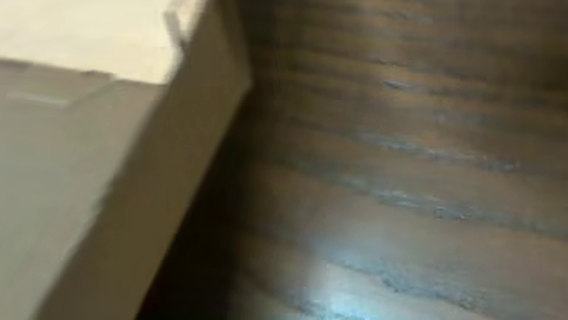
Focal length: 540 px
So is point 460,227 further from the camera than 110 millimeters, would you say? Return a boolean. True
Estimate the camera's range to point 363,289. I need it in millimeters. 174 millimeters
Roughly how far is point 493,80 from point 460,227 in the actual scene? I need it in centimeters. 4.4 centimeters
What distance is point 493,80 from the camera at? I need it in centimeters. 15.8 centimeters
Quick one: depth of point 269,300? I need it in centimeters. 18.5 centimeters
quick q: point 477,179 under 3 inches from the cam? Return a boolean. False
